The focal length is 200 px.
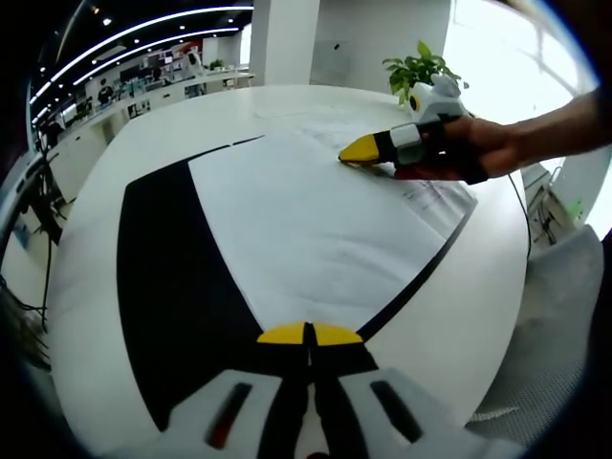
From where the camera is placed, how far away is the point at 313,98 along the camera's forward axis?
604 mm

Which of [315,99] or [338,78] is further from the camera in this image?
[338,78]

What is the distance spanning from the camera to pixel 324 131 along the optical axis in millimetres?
328

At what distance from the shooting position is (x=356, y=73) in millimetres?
2262

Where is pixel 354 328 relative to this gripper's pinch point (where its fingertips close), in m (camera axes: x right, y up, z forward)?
(0.028, -0.009, 0.007)

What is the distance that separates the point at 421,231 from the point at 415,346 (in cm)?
11.4

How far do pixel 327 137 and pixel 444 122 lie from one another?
7.54 inches

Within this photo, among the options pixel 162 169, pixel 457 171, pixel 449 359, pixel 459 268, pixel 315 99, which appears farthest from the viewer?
pixel 315 99

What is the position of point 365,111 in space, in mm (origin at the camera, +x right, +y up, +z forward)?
(186, 383, 555)

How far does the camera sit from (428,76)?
0.541m

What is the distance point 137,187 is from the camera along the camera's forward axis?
20.6cm

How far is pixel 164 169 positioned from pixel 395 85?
3.097 ft

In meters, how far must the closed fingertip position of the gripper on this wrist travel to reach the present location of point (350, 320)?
0.028

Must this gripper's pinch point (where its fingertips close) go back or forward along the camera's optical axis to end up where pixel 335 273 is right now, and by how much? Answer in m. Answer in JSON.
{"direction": "forward", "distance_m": 0.034}

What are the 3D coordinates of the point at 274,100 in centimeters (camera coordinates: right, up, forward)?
(-10.7, 41.1, 54.5)

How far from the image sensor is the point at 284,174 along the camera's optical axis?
23.2cm

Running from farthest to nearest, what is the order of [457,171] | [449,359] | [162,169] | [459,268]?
[162,169]
[457,171]
[459,268]
[449,359]

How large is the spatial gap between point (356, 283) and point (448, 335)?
9.5cm

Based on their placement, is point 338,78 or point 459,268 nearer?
point 459,268

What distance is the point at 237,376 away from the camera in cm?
6.0

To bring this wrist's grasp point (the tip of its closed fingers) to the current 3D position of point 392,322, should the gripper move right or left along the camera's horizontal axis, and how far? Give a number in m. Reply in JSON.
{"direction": "right", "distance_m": 0.059}

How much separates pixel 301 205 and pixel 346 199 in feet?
0.158

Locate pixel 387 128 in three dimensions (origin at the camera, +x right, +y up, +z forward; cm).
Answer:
(20.6, 26.2, 44.8)

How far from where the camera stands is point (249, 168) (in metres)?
0.239

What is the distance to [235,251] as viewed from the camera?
15.6cm

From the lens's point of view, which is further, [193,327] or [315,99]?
[315,99]

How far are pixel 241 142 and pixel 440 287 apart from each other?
338 millimetres
